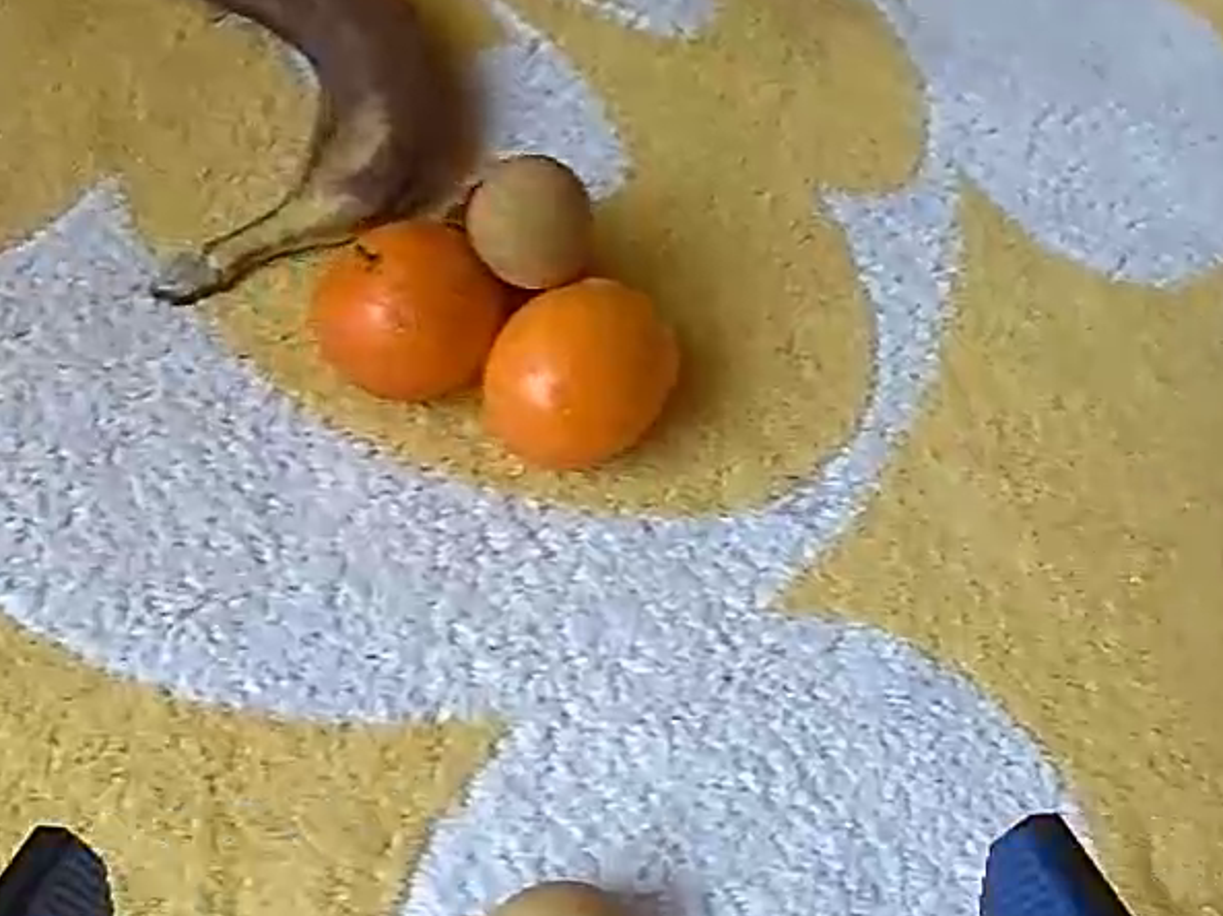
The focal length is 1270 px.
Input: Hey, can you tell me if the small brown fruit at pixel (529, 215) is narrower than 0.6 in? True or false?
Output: False
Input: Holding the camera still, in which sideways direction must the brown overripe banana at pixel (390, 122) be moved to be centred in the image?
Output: Right
